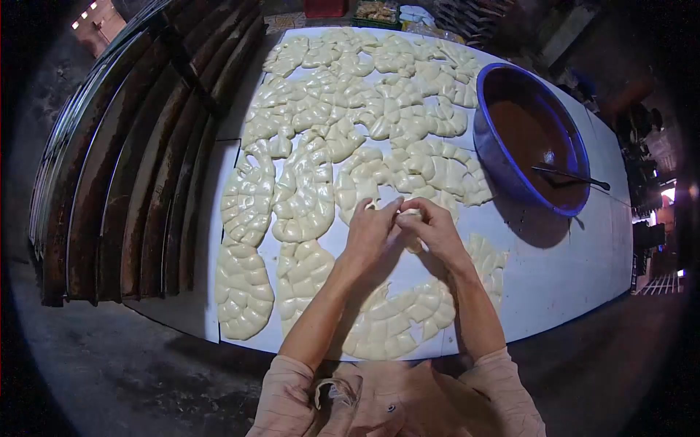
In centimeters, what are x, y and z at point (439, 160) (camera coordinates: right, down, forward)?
(20.3, -13.5, 47.1)

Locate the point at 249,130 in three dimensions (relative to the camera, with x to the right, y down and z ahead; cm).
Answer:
(-25.3, -22.5, 48.7)

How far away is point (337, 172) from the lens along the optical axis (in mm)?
466

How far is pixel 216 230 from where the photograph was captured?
43.1cm

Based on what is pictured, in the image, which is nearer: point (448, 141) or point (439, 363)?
point (439, 363)

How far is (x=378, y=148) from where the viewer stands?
1.556 feet

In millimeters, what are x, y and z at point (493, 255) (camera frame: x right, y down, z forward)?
(332, 82, 438)

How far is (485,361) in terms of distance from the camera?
10.74 inches

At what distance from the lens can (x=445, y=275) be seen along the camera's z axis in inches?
16.57

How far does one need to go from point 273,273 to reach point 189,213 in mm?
238

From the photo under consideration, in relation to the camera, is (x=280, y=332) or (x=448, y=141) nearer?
(x=280, y=332)

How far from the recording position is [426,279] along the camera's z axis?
1.377 ft

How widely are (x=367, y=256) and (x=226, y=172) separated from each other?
0.384 meters

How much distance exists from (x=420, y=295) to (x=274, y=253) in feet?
1.001

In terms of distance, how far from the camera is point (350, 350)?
39.1 centimetres

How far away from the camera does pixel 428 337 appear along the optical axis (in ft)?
1.332

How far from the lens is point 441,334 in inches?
16.16

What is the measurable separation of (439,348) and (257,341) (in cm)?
39.0

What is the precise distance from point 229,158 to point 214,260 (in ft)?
0.802

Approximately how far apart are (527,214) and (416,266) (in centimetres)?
36.3
